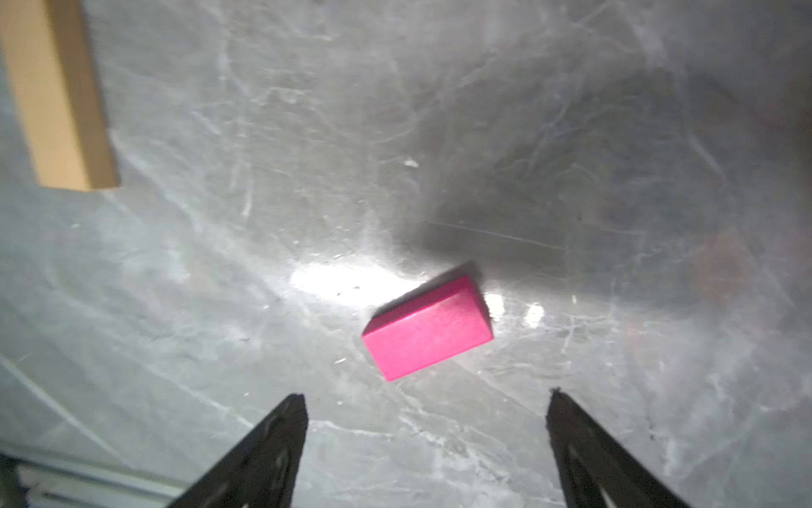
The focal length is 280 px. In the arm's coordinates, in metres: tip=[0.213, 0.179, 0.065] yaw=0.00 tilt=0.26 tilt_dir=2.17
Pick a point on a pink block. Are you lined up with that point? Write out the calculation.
Pink block: pixel (438, 325)
Going straight down, the gripper lands at: (429, 336)
Gap right in the picture ≈ 0.003 m
Gap up in the picture ≈ 0.005 m
Picture right, in the arm's axes = (cos(yaw), sin(yaw)) = (cos(0.00), sin(0.00)) = (1.000, 0.000)
Picture up, in the arm's axes = (-sin(yaw), cos(yaw)) = (0.000, 1.000)
Move = gap right · picture right + gap up · picture up = 0.003 · (1.000, 0.000) + 0.005 · (0.000, 1.000) = (0.003, 0.005) m
New position = tip + move = (0.213, 0.179) + (0.003, 0.005) = (0.216, 0.184) m
Length of the move = √(0.003² + 0.005²) = 0.006 m
Lined up (within 0.02 m)? 0.006 < 0.02, so yes
